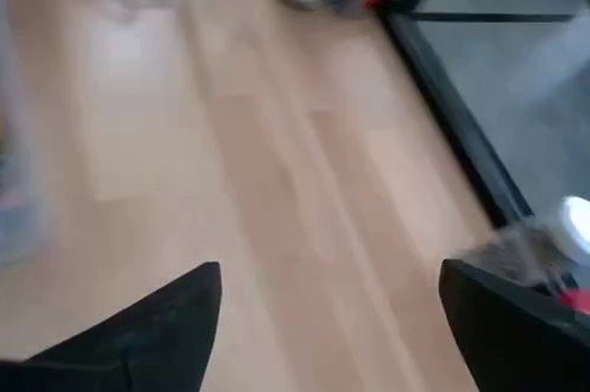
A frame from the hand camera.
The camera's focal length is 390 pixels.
Distance from the fingertips to the white lid: 0.238 metres.
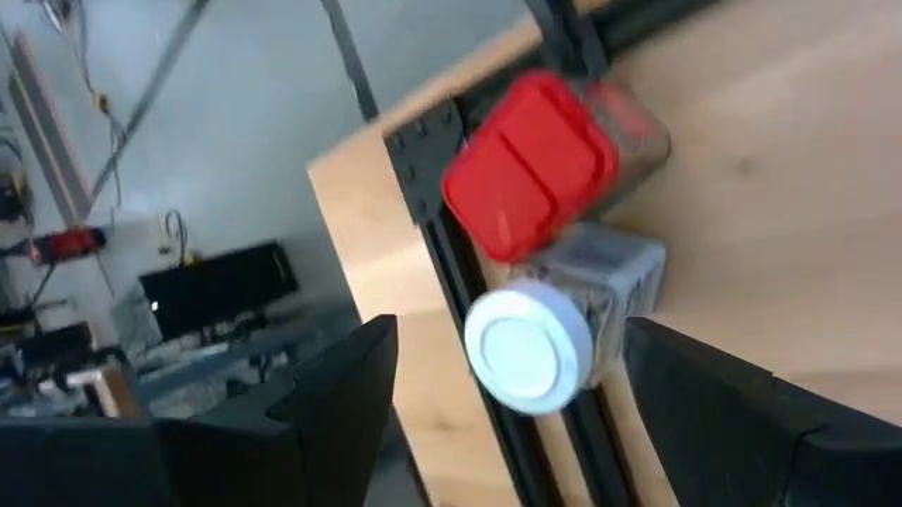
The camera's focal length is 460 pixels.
Distance from the fingertips to the red-lidded jar near 529,157: 0.076 metres.
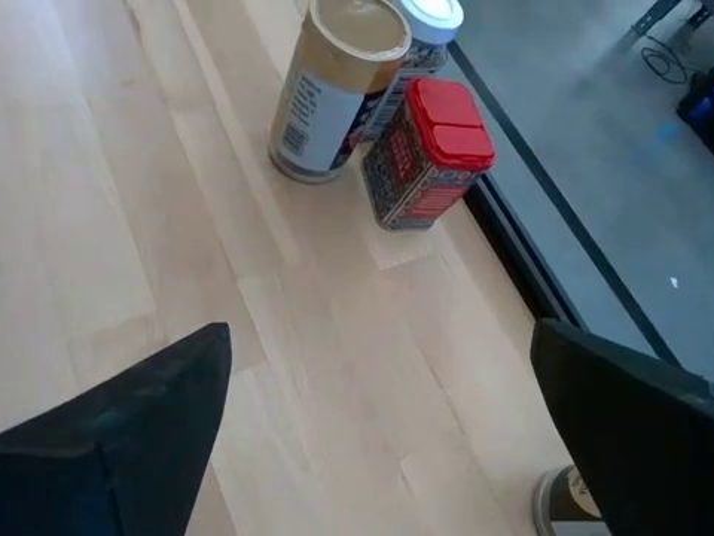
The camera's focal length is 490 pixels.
Distance from the fingertips to the tan cylinder near 335,87: 0.194 metres.
